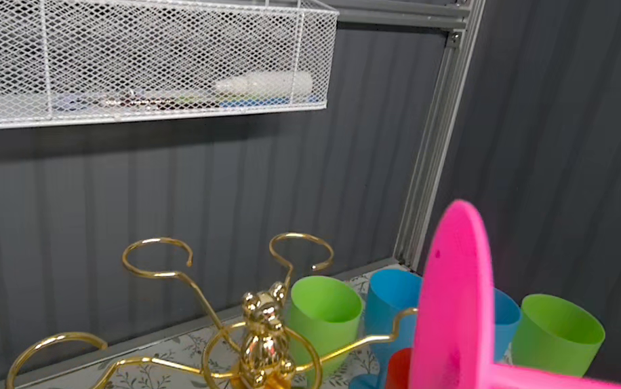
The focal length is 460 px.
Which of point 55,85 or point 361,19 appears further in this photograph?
point 361,19

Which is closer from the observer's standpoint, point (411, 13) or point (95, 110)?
point (95, 110)

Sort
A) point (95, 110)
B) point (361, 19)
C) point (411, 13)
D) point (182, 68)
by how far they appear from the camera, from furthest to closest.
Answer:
point (411, 13)
point (361, 19)
point (182, 68)
point (95, 110)

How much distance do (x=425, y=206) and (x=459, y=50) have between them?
0.290 m

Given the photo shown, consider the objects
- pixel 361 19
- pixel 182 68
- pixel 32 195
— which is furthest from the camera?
pixel 361 19

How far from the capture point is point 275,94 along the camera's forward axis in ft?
1.777

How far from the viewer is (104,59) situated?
37.8cm

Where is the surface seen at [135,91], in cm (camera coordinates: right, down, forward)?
(-16.9, -9.3, 41.6)

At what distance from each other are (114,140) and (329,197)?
410 mm

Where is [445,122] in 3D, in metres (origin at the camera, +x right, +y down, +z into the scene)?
(0.245, -0.128, 0.913)

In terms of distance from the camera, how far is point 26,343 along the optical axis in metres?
0.567

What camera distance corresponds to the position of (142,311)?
0.669m

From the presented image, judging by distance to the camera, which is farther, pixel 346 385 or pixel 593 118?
pixel 593 118

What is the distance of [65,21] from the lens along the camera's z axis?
1.136 ft

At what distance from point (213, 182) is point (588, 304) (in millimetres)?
605

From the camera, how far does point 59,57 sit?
35.3 cm

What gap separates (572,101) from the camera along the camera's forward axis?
0.758 metres

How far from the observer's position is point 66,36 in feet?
1.150

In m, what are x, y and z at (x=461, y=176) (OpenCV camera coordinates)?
(0.275, -0.034, 0.921)

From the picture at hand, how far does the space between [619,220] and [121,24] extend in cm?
72.2

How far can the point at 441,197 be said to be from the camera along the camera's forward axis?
96.6 centimetres

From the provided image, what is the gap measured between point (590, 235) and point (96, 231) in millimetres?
727

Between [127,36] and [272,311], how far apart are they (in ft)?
0.910
